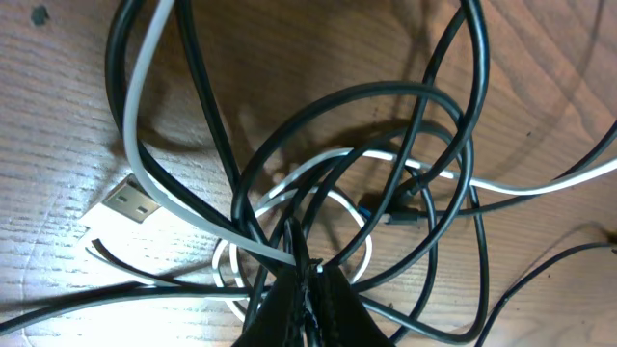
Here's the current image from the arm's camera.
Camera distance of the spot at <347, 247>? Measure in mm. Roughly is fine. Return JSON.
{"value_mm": 151}

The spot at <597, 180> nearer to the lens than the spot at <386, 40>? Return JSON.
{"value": false}

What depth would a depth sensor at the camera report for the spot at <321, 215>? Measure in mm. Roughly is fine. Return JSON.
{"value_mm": 160}

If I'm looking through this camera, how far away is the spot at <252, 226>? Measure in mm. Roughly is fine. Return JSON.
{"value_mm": 116}

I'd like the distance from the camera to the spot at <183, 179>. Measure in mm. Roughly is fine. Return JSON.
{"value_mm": 125}

